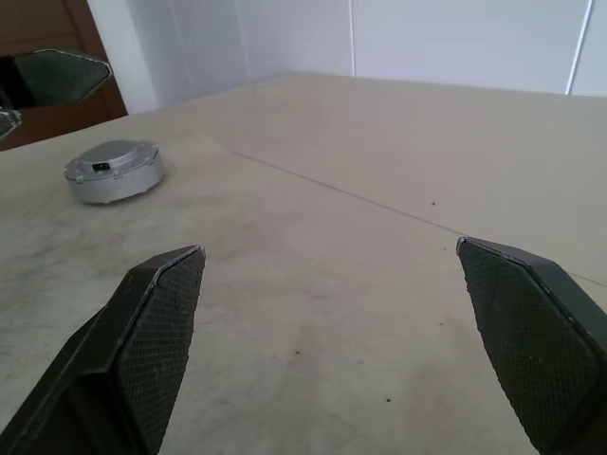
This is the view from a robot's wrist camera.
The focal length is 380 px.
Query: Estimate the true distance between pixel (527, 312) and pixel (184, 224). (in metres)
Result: approximately 0.288 m
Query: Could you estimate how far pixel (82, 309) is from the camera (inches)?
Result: approximately 9.4 in
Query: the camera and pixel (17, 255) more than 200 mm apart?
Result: yep
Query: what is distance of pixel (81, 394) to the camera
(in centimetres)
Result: approximately 5.6 cm
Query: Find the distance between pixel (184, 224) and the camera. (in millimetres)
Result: approximately 321 mm
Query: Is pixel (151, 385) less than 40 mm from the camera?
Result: nope
